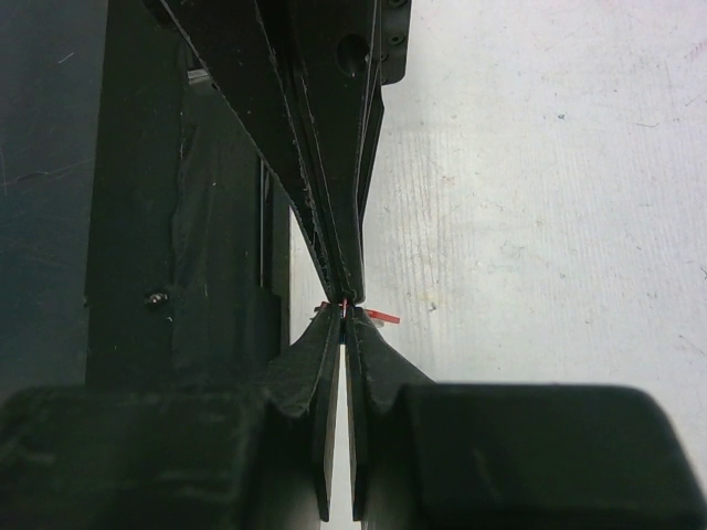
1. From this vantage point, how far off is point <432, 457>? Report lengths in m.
It's about 0.03 m away.
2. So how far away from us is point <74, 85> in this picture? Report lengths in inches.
Looks like 14 in.
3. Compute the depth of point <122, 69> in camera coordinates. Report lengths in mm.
The depth is 362 mm.
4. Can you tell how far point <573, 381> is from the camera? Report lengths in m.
The depth is 0.31 m.
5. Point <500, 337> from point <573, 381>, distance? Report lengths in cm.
My estimate is 6 cm.
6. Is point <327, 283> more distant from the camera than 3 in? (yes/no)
Yes.
